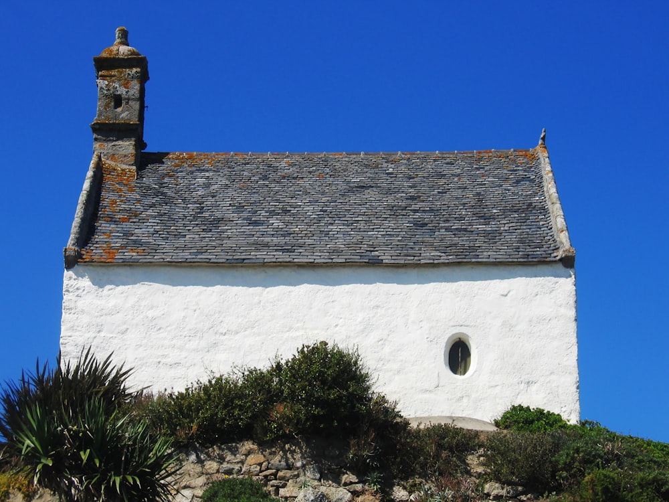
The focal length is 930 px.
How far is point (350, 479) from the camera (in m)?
18.438
